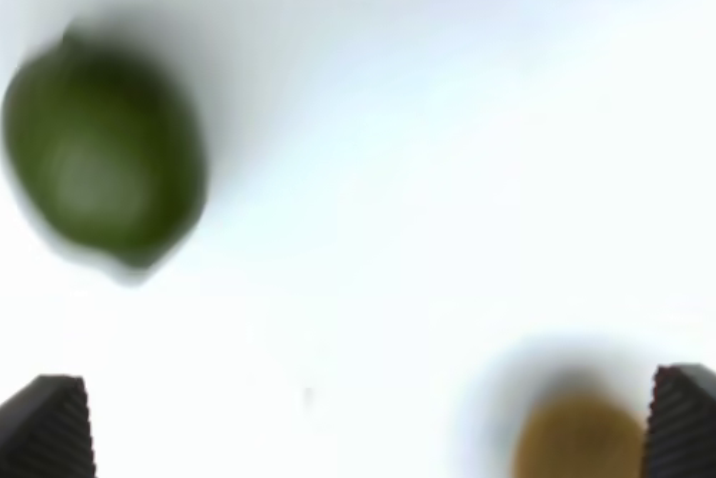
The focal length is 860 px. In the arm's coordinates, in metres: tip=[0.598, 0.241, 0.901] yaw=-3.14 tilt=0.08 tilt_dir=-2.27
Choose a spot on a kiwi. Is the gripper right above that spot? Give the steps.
Kiwi: at (580, 462)
Going straight down, the gripper lands at: (323, 94)
Gap right in the picture ≈ 0.088 m
Gap up in the picture ≈ -0.125 m
Picture right, in the arm's axes = (cos(yaw), sin(yaw)) = (cos(-3.14), sin(-3.14)) = (-1.000, -0.002)
Picture up, in the arm's axes = (-sin(yaw), cos(yaw)) = (0.002, -1.000)
Move = gap right × picture right + gap up × picture up = 0.088 × (-1.000, -0.002) + (-0.125) × (0.002, -1.000) = (-0.088, 0.125) m
Target = tip + move = (0.598, 0.241) + (-0.088, 0.125) = (0.510, 0.366) m
Length of the move = √((-0.088)² + 0.125²) = 0.153 m
Lined up (within 0.02 m)? 0.153 ≥ 0.02, so no
